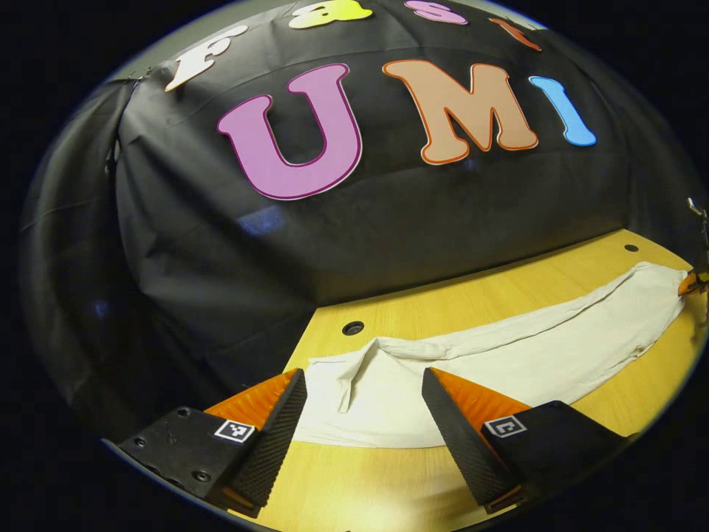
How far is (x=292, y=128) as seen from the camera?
39.6 centimetres

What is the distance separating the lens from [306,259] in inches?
21.92

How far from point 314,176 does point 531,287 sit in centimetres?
54.6

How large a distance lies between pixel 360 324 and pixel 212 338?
0.451 metres

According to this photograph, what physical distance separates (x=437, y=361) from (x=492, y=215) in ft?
1.268

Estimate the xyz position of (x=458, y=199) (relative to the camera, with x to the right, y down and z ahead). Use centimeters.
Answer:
(22.2, -16.5, 45.6)

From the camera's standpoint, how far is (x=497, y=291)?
18.31 inches

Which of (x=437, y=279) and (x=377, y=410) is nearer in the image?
(x=377, y=410)

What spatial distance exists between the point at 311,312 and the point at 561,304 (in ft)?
2.004

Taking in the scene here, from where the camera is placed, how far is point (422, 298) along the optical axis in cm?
54.8

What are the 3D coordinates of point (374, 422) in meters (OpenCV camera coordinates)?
(0.025, 0.241, 0.256)

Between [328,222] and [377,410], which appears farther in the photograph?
[328,222]

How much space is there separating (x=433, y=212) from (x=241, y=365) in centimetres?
73.6

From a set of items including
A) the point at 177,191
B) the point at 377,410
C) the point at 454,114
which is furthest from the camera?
the point at 177,191

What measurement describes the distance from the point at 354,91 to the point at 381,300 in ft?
1.846

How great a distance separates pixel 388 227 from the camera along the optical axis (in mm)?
498

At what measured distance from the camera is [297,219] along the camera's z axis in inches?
19.72

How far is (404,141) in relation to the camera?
1.322 feet

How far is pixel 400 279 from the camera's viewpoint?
0.573 meters

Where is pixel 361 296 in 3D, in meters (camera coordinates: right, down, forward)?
(0.018, 0.092, 0.618)

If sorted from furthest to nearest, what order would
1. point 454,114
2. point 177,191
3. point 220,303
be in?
point 220,303
point 177,191
point 454,114

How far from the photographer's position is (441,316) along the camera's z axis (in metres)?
0.461
